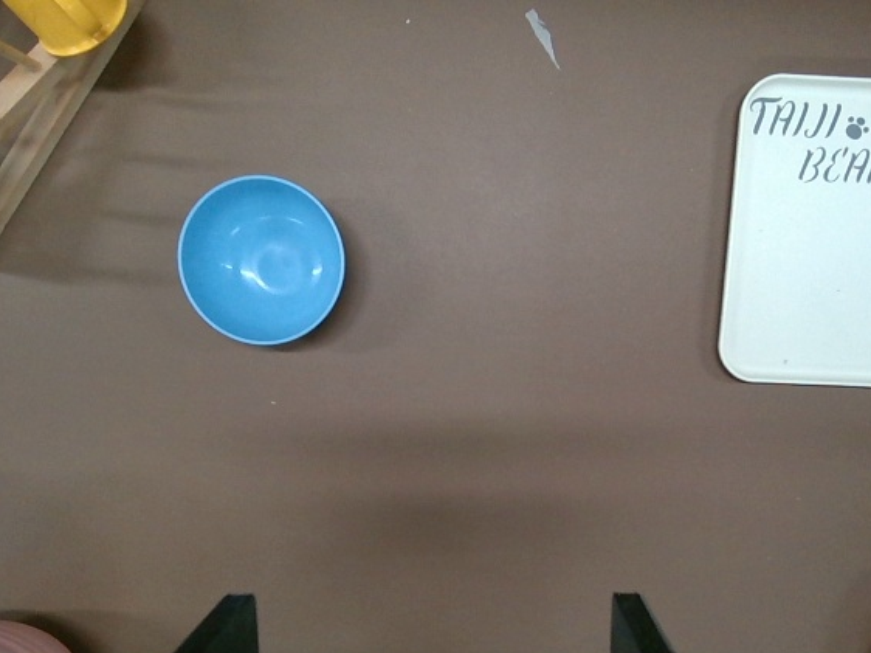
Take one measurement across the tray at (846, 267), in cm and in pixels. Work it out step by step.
Physical span ≈ 26.8 cm
Edges: (841, 384), (853, 78)
Span in the image = √((853 - 841)² + (384 - 78)²) = 306 px
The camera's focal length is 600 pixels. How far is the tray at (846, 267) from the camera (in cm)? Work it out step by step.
Depth = focal length · physical span / span in the image = 600 · 26.8 / 306 = 52.5 cm
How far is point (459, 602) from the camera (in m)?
0.577
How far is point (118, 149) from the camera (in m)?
0.522
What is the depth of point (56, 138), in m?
0.514
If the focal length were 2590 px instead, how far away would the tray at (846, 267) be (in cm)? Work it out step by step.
Depth = focal length · physical span / span in the image = 2590 · 26.8 / 306 = 226.8 cm
